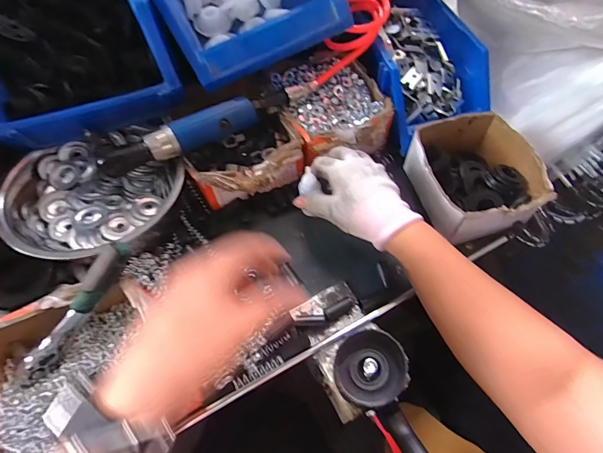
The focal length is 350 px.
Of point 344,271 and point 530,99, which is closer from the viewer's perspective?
point 344,271

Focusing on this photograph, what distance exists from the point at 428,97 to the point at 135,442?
502mm

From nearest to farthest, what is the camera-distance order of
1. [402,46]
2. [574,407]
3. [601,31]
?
[574,407] → [601,31] → [402,46]

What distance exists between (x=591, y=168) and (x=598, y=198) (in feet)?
0.188

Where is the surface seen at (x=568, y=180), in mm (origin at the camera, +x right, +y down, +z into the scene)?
(371, -64, 448)

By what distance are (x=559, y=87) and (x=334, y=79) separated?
1.018 ft

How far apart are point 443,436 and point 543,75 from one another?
521 mm

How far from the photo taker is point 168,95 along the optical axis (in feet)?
1.407

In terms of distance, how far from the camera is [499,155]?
0.464 meters

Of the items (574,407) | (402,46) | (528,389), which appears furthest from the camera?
(402,46)

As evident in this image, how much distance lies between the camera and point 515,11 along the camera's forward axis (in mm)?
421

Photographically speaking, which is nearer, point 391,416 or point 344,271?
point 391,416

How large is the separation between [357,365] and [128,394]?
0.201 m

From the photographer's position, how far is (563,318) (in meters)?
0.527

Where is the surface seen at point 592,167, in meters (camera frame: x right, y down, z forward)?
(0.394, -0.080, 0.434)

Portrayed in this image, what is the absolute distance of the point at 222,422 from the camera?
0.459 meters

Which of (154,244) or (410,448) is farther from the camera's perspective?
(154,244)

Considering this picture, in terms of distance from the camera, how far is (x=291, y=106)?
480mm

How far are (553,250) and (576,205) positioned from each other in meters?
0.101

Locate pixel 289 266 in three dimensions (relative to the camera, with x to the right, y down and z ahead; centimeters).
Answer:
(-1.2, 4.8, 42.5)

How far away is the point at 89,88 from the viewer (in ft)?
1.497

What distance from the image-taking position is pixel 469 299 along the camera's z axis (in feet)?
1.027

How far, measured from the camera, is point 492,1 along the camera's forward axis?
0.446m
